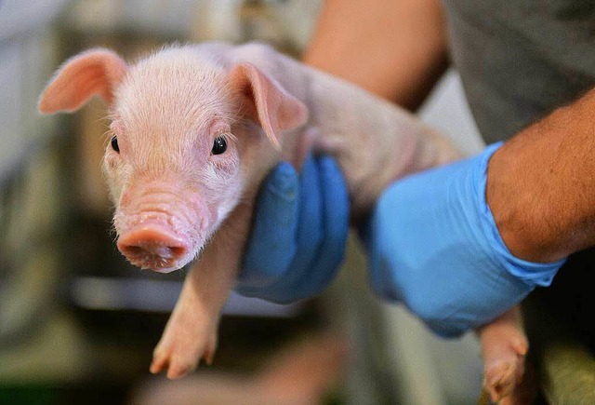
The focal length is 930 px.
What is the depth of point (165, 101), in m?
0.441
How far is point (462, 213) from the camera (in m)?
0.502
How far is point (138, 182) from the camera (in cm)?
42.4
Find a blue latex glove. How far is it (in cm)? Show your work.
Location: (447, 249)
Edges: (391, 184), (501, 313)
Span in pixels = sqrt((501 - 391)^2 + (313 - 184)^2) = 170 px
True span: about 9.5 cm
Depth = focal length * true span / span in pixels = 930 * 9.5 / 170 = 52.0 cm
